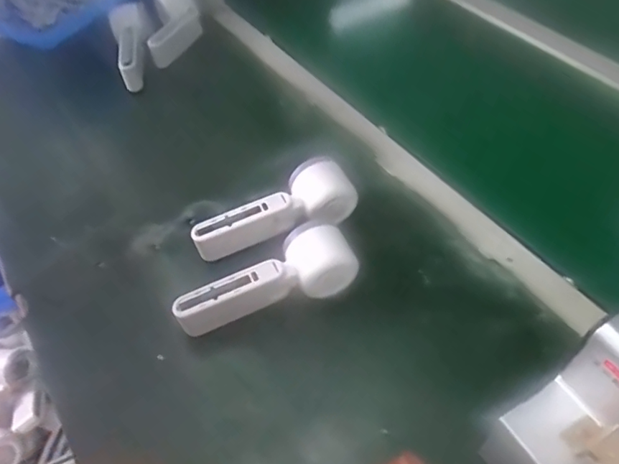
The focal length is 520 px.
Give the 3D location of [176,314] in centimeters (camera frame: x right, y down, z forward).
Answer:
(-11.3, 7.0, 44.2)

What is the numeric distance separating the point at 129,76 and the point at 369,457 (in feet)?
1.751

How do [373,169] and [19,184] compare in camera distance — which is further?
[19,184]

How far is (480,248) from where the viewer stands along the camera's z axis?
50.7 centimetres

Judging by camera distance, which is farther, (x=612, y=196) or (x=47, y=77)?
(x=612, y=196)

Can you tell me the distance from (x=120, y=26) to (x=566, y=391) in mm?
619

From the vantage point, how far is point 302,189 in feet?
1.711

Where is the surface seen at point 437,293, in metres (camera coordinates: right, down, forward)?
(0.119, 0.057, 0.484)

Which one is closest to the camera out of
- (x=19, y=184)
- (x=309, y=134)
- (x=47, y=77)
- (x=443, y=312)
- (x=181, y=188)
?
(x=443, y=312)

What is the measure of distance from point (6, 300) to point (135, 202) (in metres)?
0.264

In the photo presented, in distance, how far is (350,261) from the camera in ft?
1.590

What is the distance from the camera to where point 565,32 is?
1.284 m

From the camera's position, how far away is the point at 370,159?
0.587 meters

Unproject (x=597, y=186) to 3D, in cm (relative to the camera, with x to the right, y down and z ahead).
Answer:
(78.6, -12.4, 141.9)

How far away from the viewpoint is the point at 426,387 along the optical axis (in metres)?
0.438

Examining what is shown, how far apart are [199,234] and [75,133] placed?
33.3 cm

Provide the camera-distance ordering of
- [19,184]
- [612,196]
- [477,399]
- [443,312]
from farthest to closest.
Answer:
[612,196] > [19,184] > [443,312] > [477,399]

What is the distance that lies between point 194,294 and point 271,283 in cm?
6.7

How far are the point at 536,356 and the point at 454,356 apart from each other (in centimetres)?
6.7

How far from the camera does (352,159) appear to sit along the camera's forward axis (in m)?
0.585

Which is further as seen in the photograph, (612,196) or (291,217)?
(612,196)

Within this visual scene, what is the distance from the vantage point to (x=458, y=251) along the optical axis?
0.504 m

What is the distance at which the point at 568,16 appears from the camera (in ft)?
4.188
